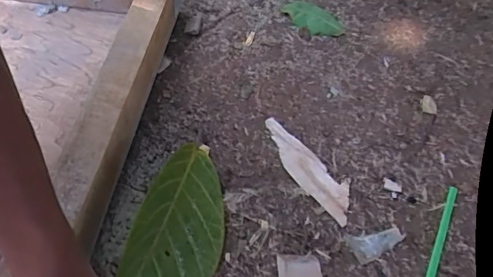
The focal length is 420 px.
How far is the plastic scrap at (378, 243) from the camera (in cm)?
41.0
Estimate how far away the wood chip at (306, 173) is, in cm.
45.2
